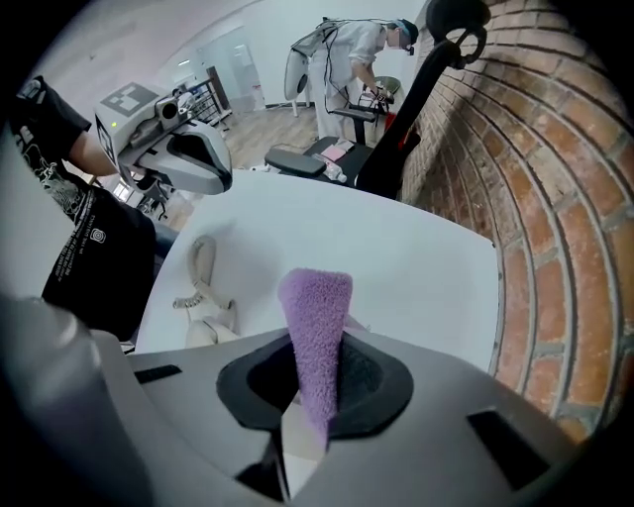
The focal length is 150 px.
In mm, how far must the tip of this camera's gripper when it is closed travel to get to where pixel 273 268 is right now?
113

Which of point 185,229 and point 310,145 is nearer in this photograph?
point 185,229

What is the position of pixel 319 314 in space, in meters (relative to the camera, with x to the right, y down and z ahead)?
(0.000, 0.034, 0.077)

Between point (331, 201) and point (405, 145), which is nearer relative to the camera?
point (331, 201)

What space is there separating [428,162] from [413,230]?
28.48 inches

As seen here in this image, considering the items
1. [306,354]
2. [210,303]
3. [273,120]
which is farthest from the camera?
[273,120]

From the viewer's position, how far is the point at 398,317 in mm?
165

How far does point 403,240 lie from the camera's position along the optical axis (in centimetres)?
20.2

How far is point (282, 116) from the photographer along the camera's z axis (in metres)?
2.120

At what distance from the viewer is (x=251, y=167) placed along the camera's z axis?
156.2cm

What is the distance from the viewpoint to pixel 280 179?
0.267m

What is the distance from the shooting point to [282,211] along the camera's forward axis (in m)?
0.236

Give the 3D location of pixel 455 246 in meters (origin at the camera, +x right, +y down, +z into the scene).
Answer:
(0.218, -0.010, 0.191)

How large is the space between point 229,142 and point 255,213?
9.391ft

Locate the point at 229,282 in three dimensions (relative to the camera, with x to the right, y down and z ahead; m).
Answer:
(-0.131, 0.045, 0.196)

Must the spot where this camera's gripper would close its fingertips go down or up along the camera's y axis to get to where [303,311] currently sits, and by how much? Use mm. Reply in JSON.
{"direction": "up", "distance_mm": 20}

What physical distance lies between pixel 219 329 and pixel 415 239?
291 millimetres

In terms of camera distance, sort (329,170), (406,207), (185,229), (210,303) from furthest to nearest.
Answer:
(329,170), (185,229), (406,207), (210,303)

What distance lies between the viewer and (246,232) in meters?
0.226

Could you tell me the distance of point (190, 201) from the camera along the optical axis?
1485mm

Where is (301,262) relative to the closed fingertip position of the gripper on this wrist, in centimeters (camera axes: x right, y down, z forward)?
(-1.7, -3.8, 9.4)

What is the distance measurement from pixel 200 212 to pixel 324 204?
0.254m

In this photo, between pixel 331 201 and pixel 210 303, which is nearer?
pixel 210 303

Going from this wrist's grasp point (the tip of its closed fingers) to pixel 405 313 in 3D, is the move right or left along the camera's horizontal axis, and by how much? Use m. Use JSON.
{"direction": "right", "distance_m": 0.116}

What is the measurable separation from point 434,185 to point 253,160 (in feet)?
6.312

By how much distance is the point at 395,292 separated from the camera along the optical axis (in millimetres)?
177

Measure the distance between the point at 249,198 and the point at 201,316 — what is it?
21.3 centimetres
